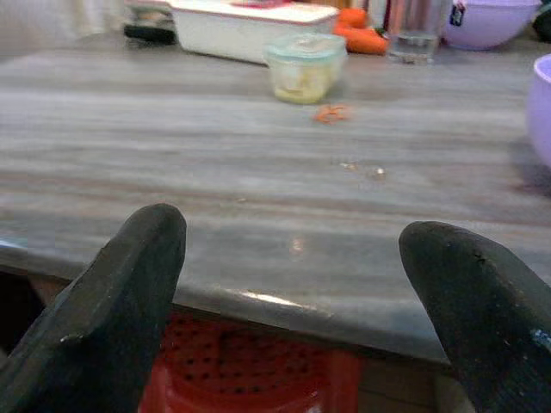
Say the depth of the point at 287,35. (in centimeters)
40.1 cm
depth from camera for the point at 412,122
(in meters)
0.298 m
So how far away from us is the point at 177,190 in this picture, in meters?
0.209 m
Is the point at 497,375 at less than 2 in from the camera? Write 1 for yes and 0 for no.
0
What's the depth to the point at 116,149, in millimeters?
250 mm
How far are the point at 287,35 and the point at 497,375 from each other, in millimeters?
407 mm
